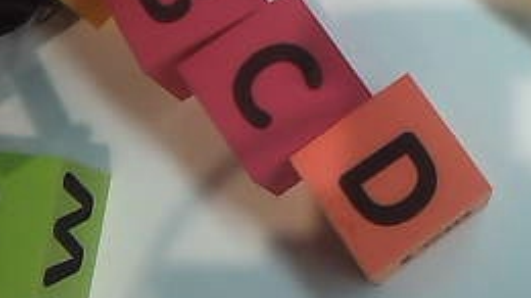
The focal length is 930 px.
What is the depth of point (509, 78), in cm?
37.4
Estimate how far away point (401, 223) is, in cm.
31.0
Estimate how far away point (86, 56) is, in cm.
38.4
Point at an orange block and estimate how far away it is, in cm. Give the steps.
Location: (393, 178)
Endpoints: (346, 116), (434, 239)
Apparent span = sqrt((434 - 346)^2 + (239 - 116)^2) = 151 px
Physical span: about 5.1 cm
Depth = focal length * physical span / apparent span = 930 * 5.1 / 151 = 31.4 cm
